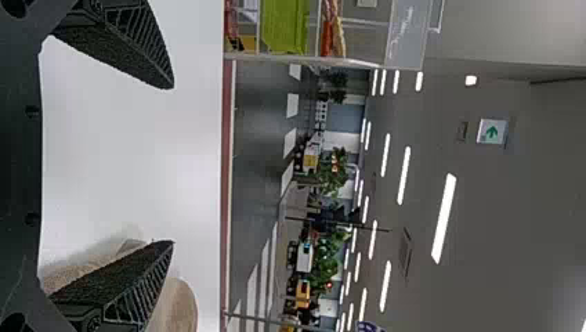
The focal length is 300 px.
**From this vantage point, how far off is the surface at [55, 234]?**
about 26.8 centimetres

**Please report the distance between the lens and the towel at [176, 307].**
about 44.4 centimetres

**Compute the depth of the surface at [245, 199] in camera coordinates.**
about 393.7 centimetres

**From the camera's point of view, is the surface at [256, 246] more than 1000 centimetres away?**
no

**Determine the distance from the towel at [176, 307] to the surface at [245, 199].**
about 353.1 centimetres

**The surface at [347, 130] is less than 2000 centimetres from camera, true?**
yes

